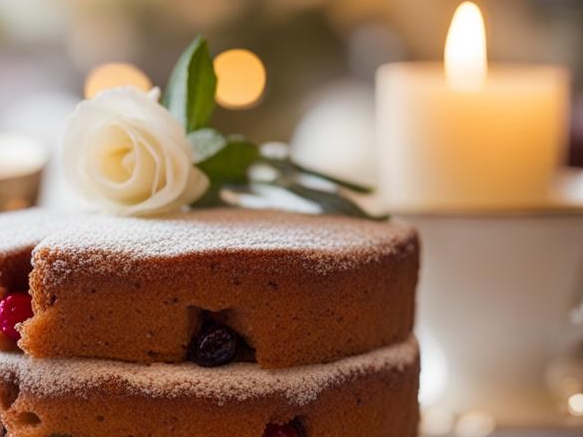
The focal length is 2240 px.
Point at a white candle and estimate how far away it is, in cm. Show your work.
Location: (470, 128)
Edge pixels: (378, 138), (566, 115)
Apparent size = sqrt((566 - 378)^2 + (138 - 115)^2) = 189 px
Physical size ≈ 5.6 cm
Distance from the camera = focal length * physical size / apparent size = 2240 * 5.6 / 189 = 66.4 cm
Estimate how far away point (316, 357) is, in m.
0.500
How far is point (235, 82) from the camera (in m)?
0.839
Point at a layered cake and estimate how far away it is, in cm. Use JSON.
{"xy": [170, 397], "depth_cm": 49.1}
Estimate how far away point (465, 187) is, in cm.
65.6
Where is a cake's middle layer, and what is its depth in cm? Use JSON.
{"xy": [179, 405], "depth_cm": 49.1}
